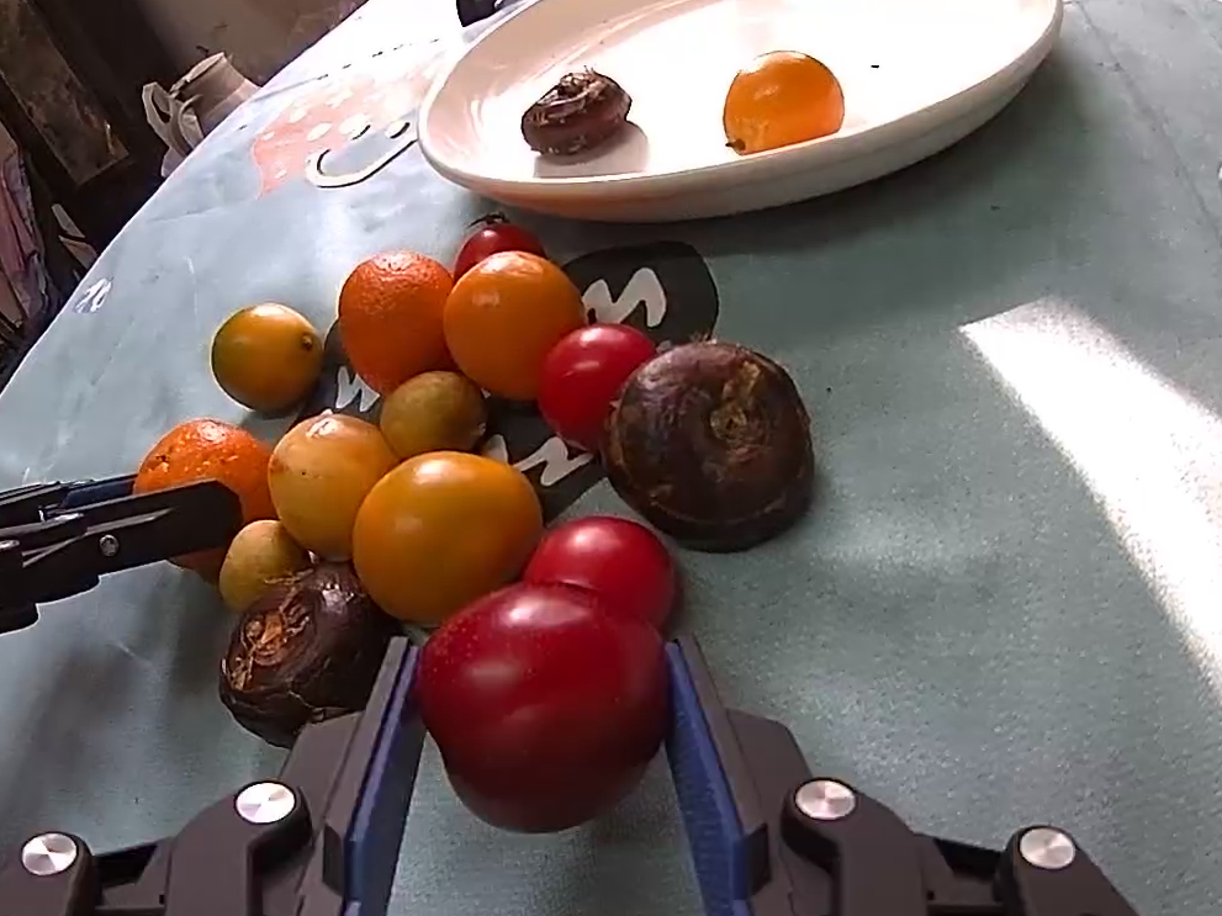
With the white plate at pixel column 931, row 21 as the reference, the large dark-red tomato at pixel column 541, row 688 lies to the left in the picture.
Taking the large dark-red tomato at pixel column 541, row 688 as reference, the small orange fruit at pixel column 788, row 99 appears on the right side in the photo.
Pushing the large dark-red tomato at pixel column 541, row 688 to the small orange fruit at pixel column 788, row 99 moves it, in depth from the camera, farther
